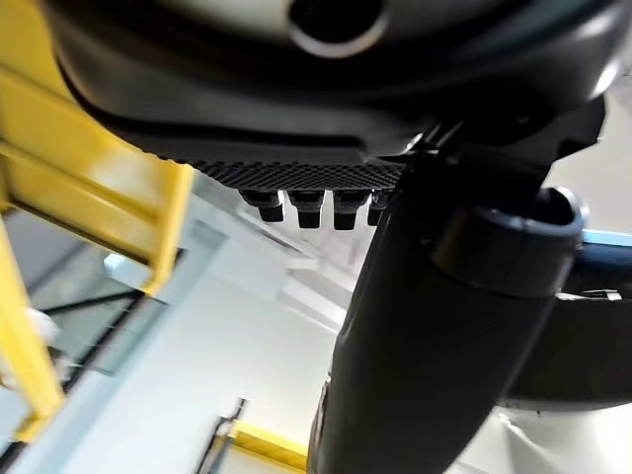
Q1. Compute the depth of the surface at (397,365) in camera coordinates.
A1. Around 6.4 cm.

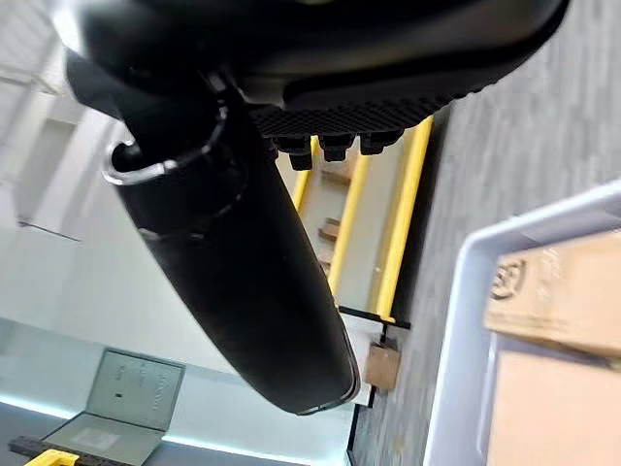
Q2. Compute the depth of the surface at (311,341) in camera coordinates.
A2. Around 7.8 cm.

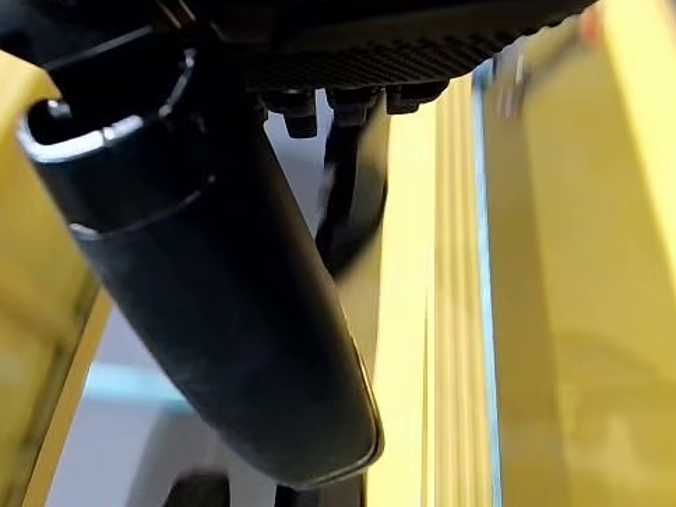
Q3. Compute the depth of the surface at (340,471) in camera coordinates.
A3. Around 11.1 cm.

